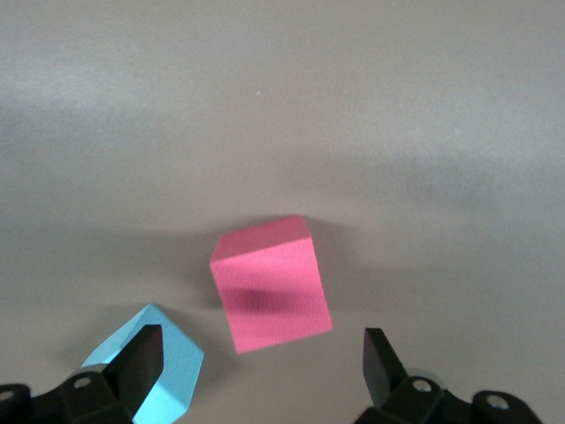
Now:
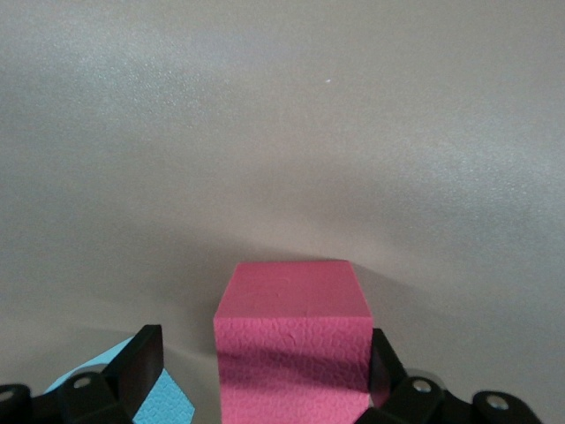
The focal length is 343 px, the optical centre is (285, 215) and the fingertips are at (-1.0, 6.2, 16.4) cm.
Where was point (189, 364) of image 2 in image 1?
[194, 318]
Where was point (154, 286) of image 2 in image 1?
[157, 265]
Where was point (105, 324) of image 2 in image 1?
[125, 300]
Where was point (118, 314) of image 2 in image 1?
[134, 290]
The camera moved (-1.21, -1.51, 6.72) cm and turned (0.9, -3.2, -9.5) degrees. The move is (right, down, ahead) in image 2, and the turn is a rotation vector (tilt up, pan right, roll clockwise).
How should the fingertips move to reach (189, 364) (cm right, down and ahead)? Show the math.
In image 1: (194, 318)
Lens distortion: small
Corrected for the turn = (194, 318) rotated by (-0.9, 3.2, 9.5) degrees = (198, 308)
Shift in y = 308 - 364 = -56 px
Pixels from centre = 308 - 215 = 93 px
Depth = (focal length * move down - pixels from centre * move ahead) / shift = (343 * (-1.51) - 93 * 6.72) / (-56) = (-517.93 - 624.96) / (-56) = -1142.89 / (-56) = 20.4 cm
Right of the camera = (x - centre x) * depth / focal length = (189 - 285) * 20.4 / 343 = -5.7 cm
Down from the camera = (y - centre y) * depth / focal length = (364 - 215) * 20.4 / 343 = 8.9 cm
Offset = (right, down, depth) - fingertips = (-5.7, 8.9, 20.4) - (-1.0, 6.2, 16.4) = (-4.7, 2.7, 4.0) cm
Between the fingers? no
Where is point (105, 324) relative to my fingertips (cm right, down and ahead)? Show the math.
In image 1: (125, 300)
Lens distortion: small
Corrected for the turn = (125, 300) rotated by (-0.9, 3.2, 9.5) degrees = (135, 278)
Shift in y = 278 - 324 = -46 px
Pixels from centre = 278 - 215 = 63 px
Depth = (focal length * move down - pixels from centre * move ahead) / shift = (343 * (-1.51) - 63 * 6.72) / (-46) = (-517.93 - 423.36) / (-46) = -941.29 / (-46) = 20.5 cm
Right of the camera ≈ -10.9 cm
Down from the camera ≈ 6.6 cm
Offset = (right, down, depth) - fingertips = (-10.9, 6.6, 20.5) - (-1.0, 6.2, 16.4) = (-9.9, 0.4, 4.1) cm
Between the fingers? no
